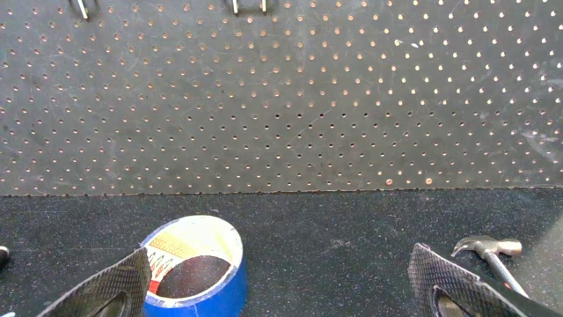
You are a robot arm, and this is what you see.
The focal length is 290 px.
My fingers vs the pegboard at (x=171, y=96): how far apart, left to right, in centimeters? 13.1 cm left
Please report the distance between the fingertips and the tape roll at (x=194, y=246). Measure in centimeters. approximately 21.5 cm
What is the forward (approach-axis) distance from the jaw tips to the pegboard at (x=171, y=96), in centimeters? approximately 25.3 cm
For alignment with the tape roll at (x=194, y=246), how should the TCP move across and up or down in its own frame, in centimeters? 8.8 cm left, 13.8 cm down
